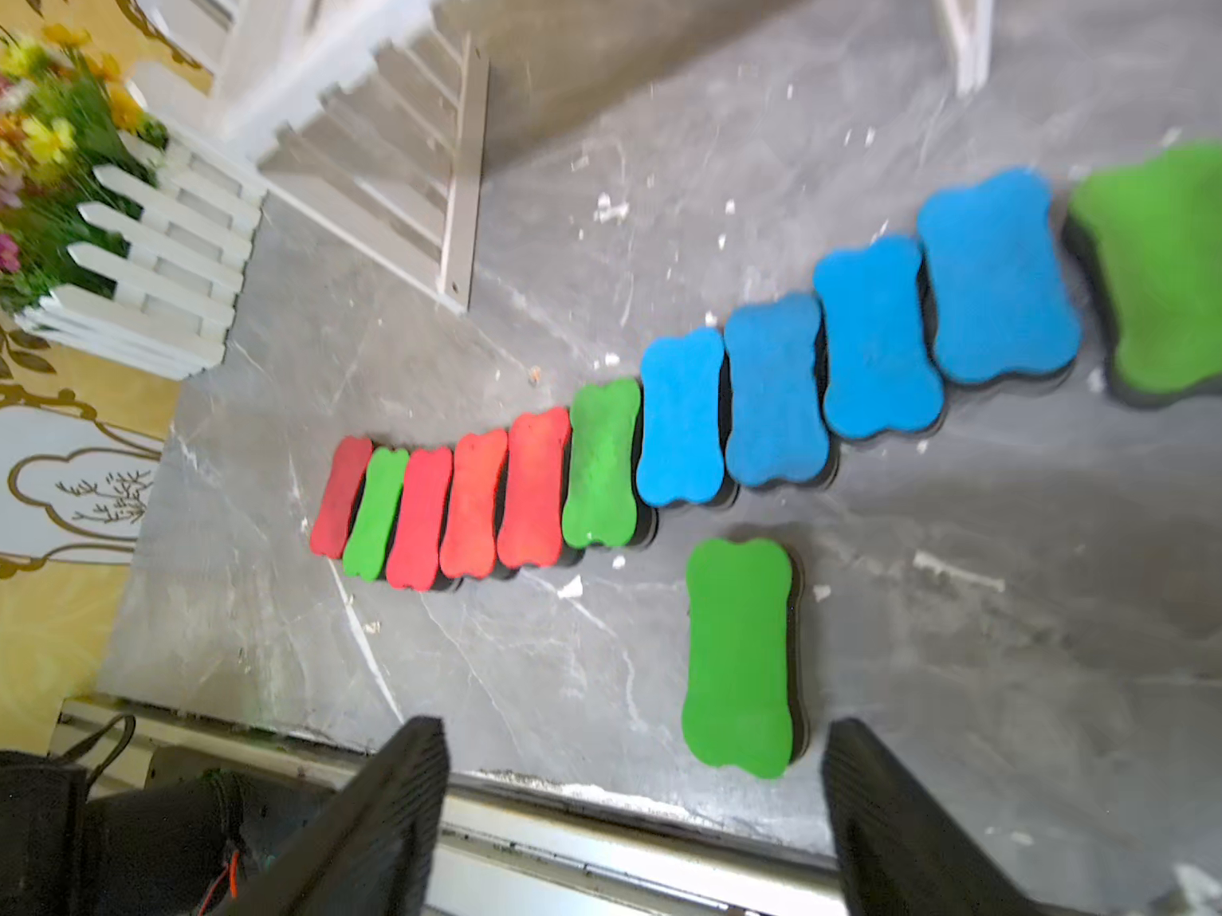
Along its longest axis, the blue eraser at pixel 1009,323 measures 0.065 m.
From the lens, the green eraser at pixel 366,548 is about 0.296 m away.
